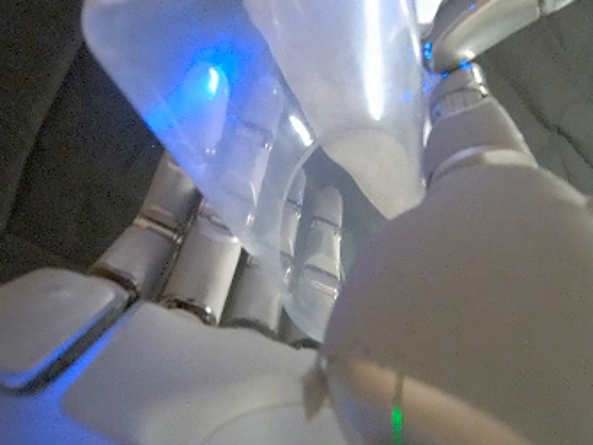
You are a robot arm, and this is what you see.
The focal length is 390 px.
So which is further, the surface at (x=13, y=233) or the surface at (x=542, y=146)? The surface at (x=542, y=146).
